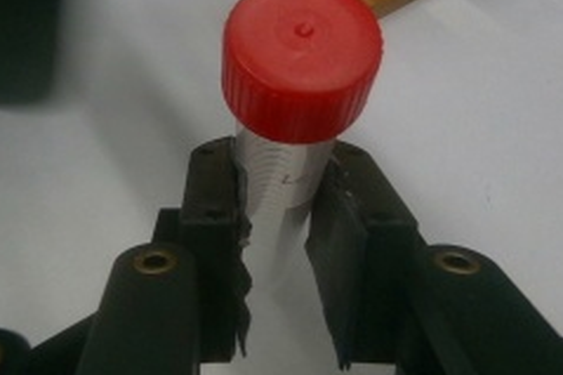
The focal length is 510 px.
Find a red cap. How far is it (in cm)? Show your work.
Pixel: (300, 34)
Endpoints: (224, 60), (380, 60)
Size in pixels = 380 − 224 = 156 px
Actual size ≈ 1.8 cm
Depth = focal length × actual size ÷ size in pixels = 510 × 1.8 ÷ 156 = 5.9 cm
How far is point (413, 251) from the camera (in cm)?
7.3
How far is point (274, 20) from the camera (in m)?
0.06
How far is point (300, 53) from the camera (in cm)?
6.0
